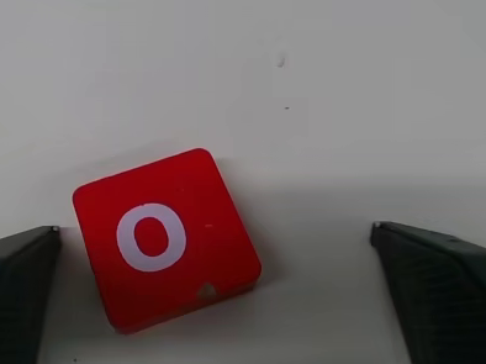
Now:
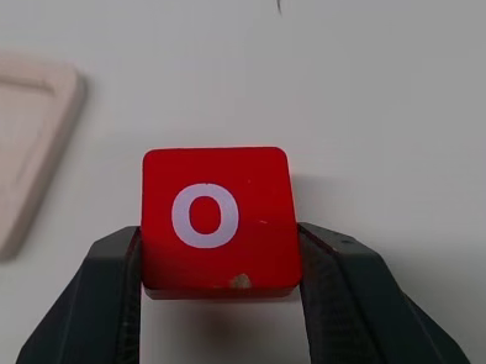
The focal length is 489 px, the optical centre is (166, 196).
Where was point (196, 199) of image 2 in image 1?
moved
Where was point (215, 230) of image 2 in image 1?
moved
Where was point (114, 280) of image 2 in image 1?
on the gripper
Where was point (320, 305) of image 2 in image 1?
on the gripper
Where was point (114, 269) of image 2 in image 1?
on the gripper
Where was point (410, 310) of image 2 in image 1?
on the gripper
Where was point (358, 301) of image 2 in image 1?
on the gripper
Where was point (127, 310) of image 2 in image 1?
on the gripper
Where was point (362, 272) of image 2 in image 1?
on the gripper
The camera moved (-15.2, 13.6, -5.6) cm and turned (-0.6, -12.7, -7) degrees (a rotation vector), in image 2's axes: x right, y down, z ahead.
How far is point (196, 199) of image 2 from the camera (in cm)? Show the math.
In image 1: it moved, so can't triangulate
Depth by eye: about 9.9 cm
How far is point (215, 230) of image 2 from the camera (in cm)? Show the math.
In image 1: it moved, so can't triangulate
Depth by eye: about 9.6 cm
